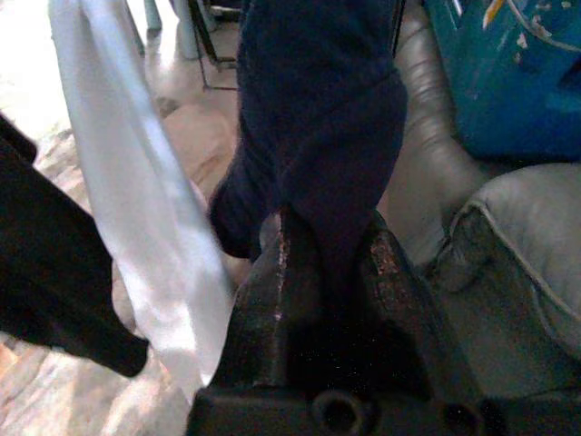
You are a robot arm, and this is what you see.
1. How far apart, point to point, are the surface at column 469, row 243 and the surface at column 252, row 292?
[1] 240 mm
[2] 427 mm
[2] 427 mm
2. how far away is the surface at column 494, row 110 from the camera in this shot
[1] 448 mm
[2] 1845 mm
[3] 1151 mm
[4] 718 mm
[1] 448 mm
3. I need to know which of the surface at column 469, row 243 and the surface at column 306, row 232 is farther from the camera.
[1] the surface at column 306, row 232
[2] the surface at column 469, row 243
[2] the surface at column 469, row 243
